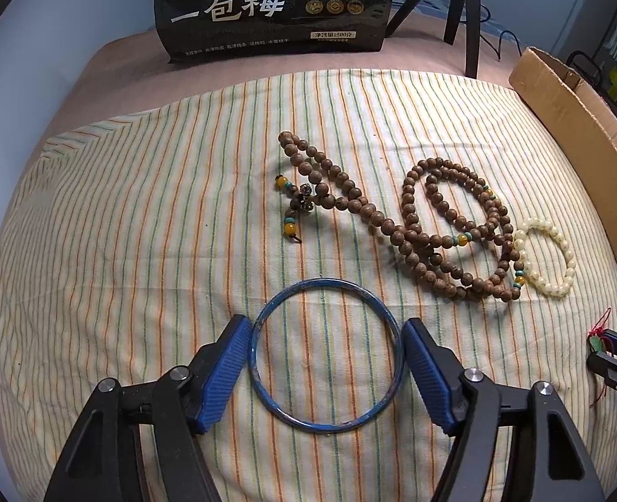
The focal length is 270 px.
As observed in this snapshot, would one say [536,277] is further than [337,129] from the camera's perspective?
No

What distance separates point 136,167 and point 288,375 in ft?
0.539

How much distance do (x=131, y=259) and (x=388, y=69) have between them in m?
0.261

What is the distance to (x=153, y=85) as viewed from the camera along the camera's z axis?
0.656 ft

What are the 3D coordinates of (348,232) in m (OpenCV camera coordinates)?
(0.020, -0.009, 0.133)

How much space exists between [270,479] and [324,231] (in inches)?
4.91

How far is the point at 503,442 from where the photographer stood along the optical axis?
8.6cm

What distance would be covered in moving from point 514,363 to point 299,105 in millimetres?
214

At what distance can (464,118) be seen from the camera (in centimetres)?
17.2

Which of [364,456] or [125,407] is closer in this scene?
[125,407]

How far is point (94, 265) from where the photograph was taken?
0.125m

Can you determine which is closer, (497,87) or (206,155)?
(206,155)

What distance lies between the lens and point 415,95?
18.0cm

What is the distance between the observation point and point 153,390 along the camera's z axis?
0.208 feet

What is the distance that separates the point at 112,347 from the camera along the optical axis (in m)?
0.108

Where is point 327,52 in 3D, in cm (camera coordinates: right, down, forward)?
(1.6, -20.0, 21.6)

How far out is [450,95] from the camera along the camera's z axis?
0.185 m

